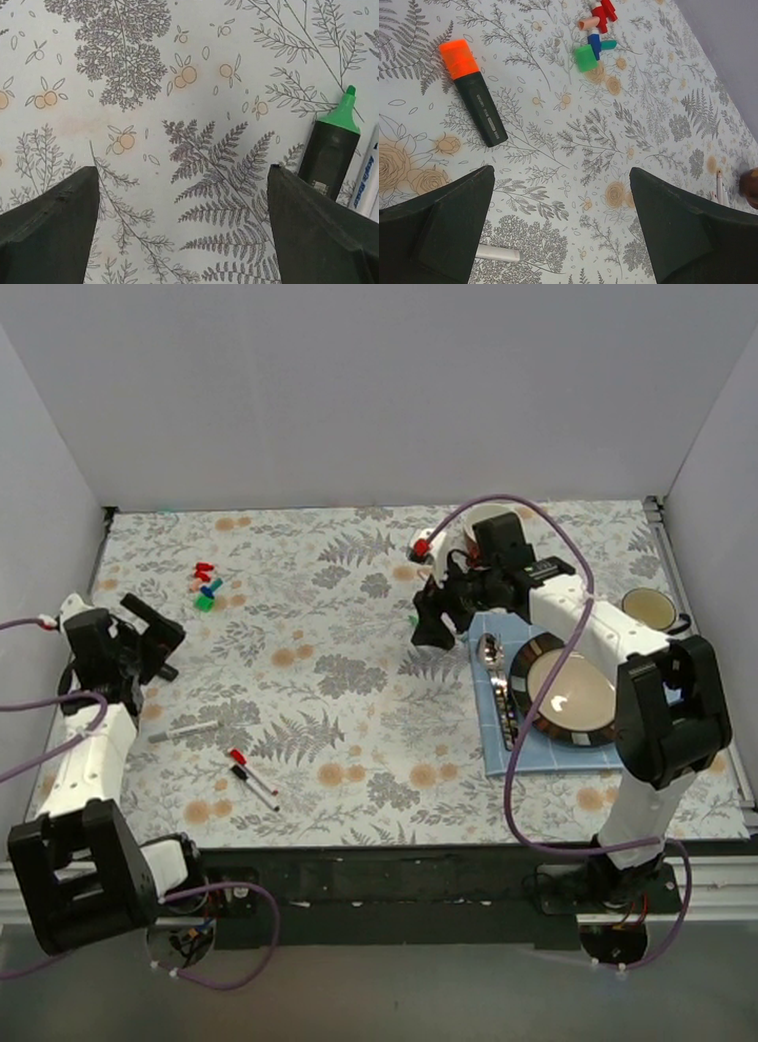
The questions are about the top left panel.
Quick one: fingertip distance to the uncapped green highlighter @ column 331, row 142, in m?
I'd put it at 0.128 meters.
